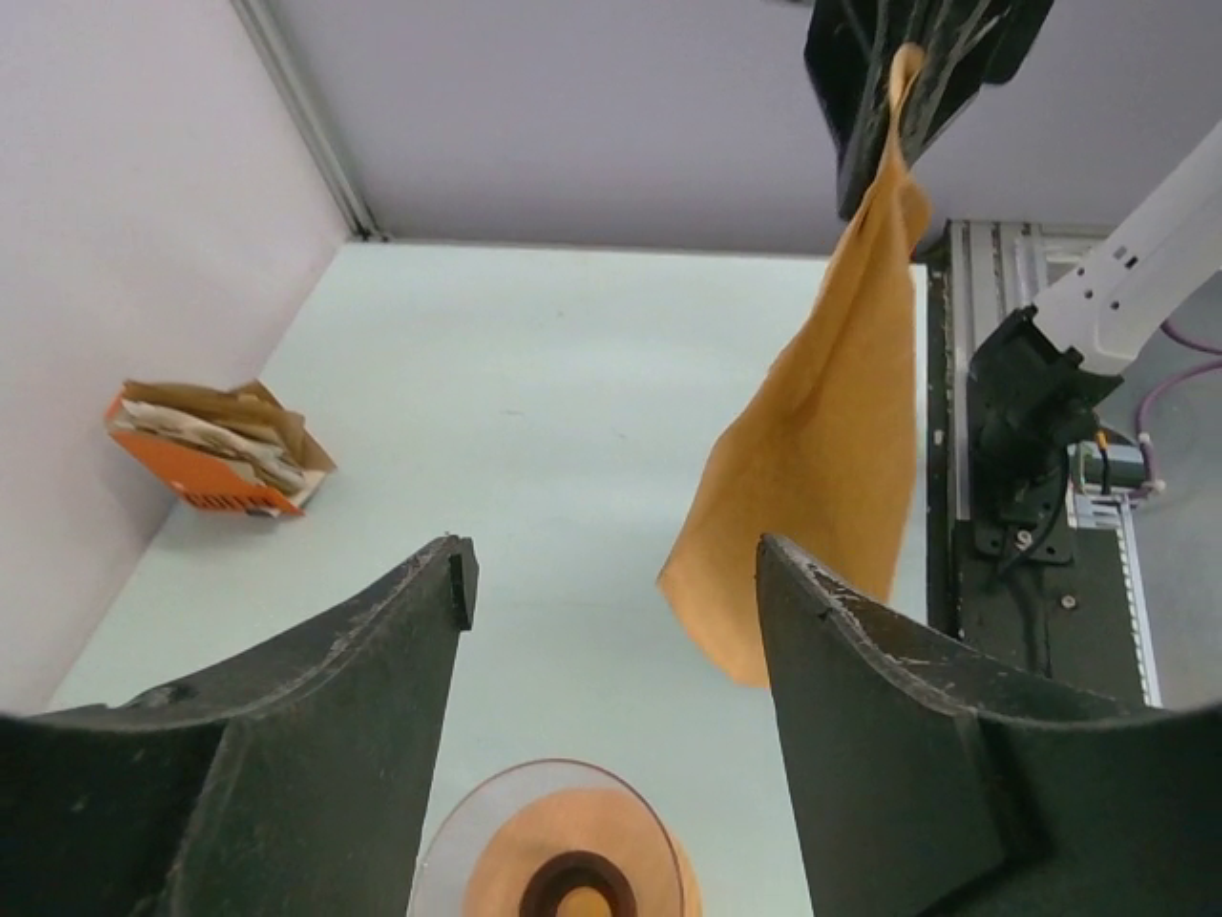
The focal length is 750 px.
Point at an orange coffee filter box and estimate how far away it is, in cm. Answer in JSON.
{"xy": [235, 453], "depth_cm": 62.2}
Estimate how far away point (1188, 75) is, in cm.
64.7
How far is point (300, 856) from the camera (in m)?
0.074
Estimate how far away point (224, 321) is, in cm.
78.4
